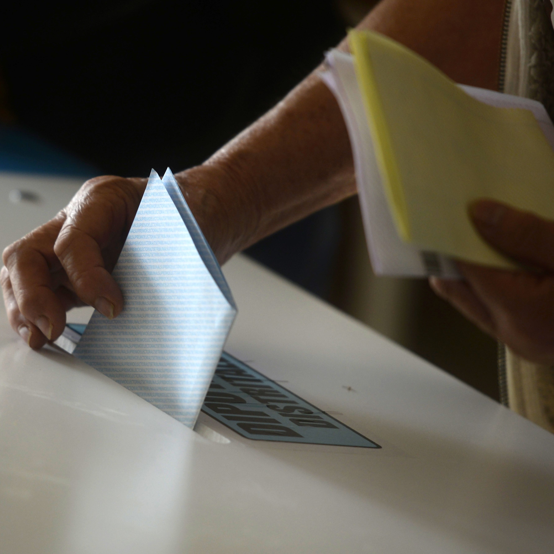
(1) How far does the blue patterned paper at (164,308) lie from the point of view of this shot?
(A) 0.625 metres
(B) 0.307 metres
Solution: A
